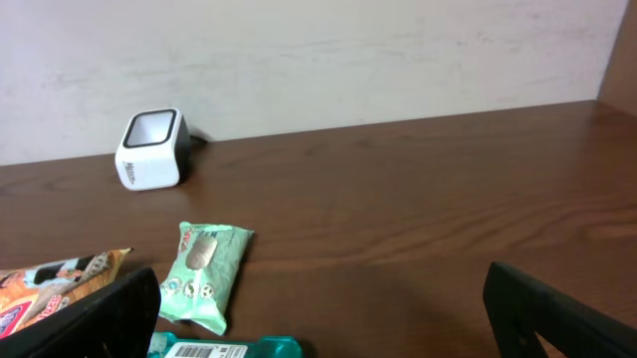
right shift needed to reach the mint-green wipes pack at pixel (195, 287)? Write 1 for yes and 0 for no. 0
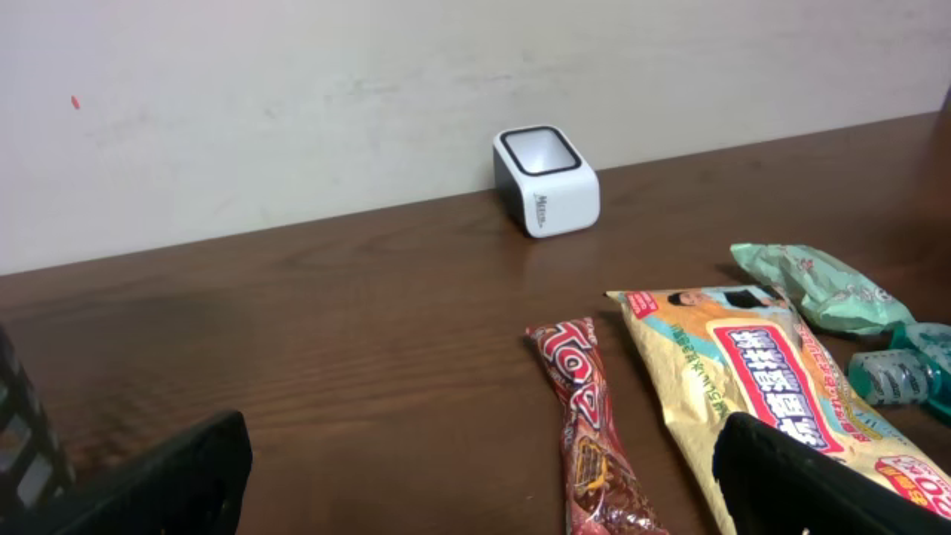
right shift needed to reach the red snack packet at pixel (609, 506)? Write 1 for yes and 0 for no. 1
